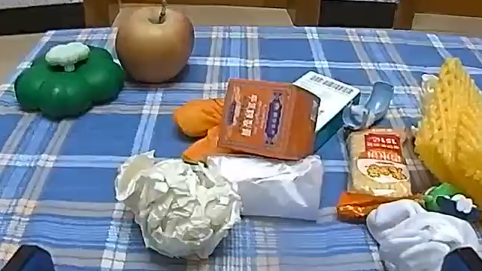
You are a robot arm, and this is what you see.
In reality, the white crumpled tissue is 6.6 cm wide.
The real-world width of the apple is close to 6.8 cm.
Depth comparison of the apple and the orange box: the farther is the apple.
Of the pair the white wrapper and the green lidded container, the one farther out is the green lidded container.
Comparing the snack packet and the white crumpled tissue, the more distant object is the snack packet.
